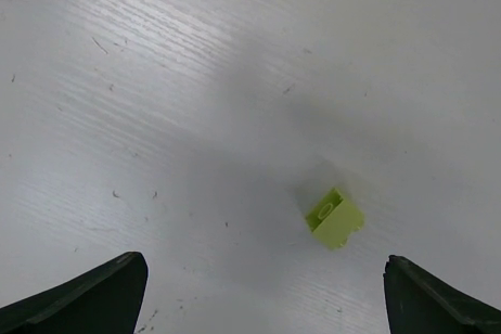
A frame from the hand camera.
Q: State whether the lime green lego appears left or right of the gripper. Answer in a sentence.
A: To bring the tool in line with the lime green lego, nudge it right.
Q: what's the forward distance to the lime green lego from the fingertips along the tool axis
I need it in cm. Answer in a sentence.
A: Looking down the gripper's axis, the fingertips are behind the lime green lego by 8.8 cm.
